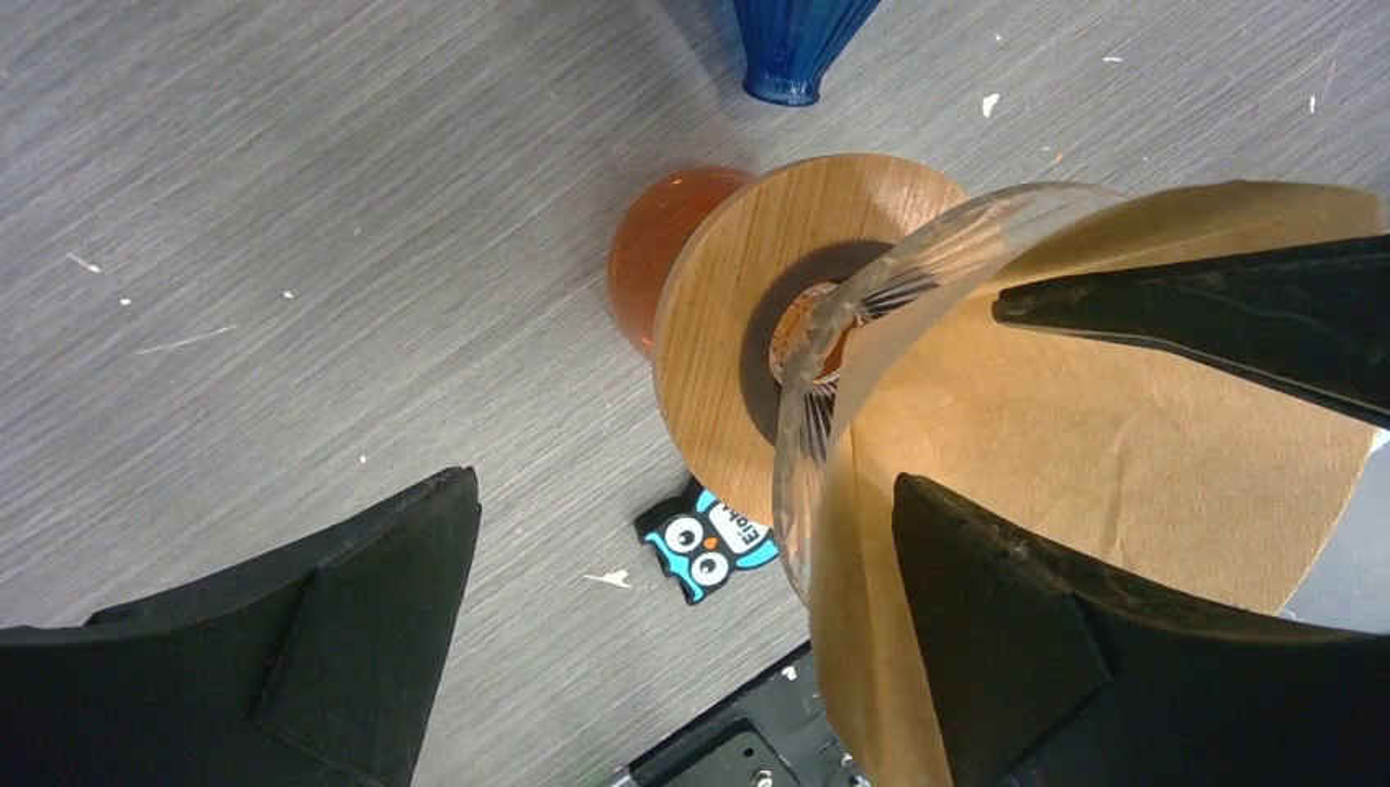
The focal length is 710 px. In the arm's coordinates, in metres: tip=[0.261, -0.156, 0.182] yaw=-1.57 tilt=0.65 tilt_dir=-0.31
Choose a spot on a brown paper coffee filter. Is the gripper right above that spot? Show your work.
Brown paper coffee filter: at (1151, 459)
Going straight down, the gripper lands at: (599, 340)
Gap right in the picture ≈ 0.090 m
Gap up in the picture ≈ 0.008 m (as if seen from straight overhead; perspective puts the point's pixel below the landing spot)
Picture right, in the arm's axes = (cos(yaw), sin(yaw)) = (cos(-1.57), sin(-1.57)) = (0.001, -1.000)
Picture up, in the arm's axes = (-sin(yaw), cos(yaw)) = (1.000, 0.001)
Move = gap right × picture right + gap up × picture up = 0.090 × (0.001, -1.000) + 0.008 × (1.000, 0.001) = (0.008, -0.090) m
Target = tip + move = (0.261, -0.156) + (0.008, -0.090) = (0.269, -0.246) m
Distance to move = √(0.008² + (-0.090)²) = 0.090 m
Lined up (within 0.02 m)? 0.090 ≥ 0.02, so no
